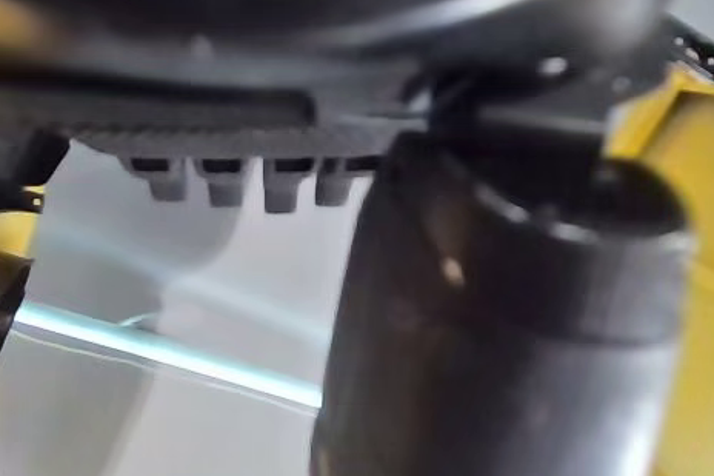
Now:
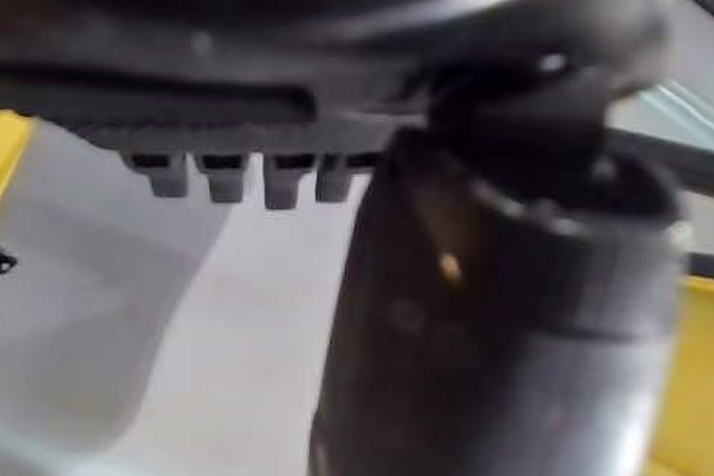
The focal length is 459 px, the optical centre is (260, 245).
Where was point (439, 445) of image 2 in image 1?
on the gripper
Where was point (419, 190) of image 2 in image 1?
on the gripper
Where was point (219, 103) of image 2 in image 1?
on the gripper
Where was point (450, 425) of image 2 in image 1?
on the gripper
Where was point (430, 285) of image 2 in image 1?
on the gripper
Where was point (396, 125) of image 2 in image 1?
on the gripper
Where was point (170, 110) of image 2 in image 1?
on the gripper
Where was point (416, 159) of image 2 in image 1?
on the gripper
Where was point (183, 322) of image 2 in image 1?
hidden
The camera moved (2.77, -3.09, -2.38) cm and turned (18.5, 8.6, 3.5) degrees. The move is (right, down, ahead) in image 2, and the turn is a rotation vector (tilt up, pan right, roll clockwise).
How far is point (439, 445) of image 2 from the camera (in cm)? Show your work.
Match in image 1: it moves with the camera, so can't triangulate
Depth by eye ≈ 5.2 cm
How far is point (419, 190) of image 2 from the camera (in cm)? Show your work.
Match in image 1: it moves with the camera, so can't triangulate
Depth by eye ≈ 5.3 cm
